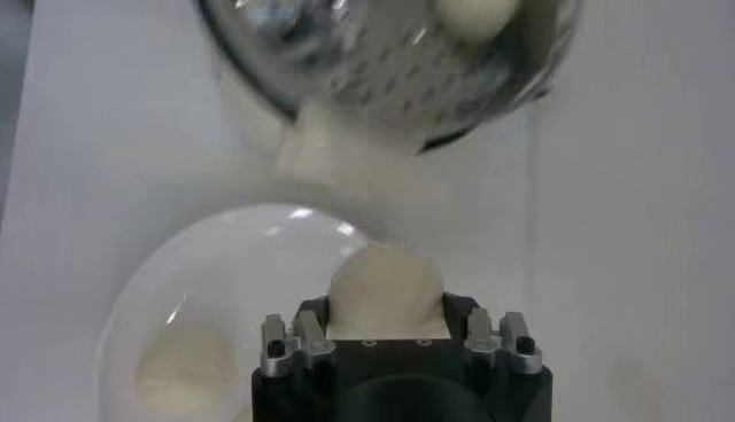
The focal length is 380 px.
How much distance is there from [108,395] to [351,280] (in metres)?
0.279

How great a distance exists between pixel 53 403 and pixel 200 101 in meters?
0.314

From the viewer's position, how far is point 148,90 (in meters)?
0.384

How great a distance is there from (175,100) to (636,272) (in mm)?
687

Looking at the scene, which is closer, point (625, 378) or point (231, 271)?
point (231, 271)

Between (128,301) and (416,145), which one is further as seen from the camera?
(128,301)

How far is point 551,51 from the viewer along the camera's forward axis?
28.8 cm

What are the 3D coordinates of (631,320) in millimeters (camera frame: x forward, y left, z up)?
(577, -402, -158)

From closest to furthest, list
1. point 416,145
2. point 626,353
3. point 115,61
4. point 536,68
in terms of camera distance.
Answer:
1. point 416,145
2. point 536,68
3. point 115,61
4. point 626,353

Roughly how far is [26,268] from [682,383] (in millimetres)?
887

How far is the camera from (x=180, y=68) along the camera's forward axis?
395 millimetres

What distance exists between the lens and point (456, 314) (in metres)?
0.208

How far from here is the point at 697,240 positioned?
25.34 inches

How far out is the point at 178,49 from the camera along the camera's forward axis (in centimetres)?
39.6

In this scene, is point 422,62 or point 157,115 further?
point 157,115

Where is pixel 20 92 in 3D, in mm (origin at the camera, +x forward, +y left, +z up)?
(354, 331, 119)

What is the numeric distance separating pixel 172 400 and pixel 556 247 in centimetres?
50.7

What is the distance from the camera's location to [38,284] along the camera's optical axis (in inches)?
13.39

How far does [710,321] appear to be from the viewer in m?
0.636

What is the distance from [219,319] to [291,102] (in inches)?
9.34

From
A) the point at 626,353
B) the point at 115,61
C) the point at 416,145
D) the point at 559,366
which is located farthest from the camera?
the point at 626,353

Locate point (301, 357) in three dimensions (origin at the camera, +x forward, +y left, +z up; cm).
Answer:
(15.4, 2.8, -5.7)

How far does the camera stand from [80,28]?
368 millimetres
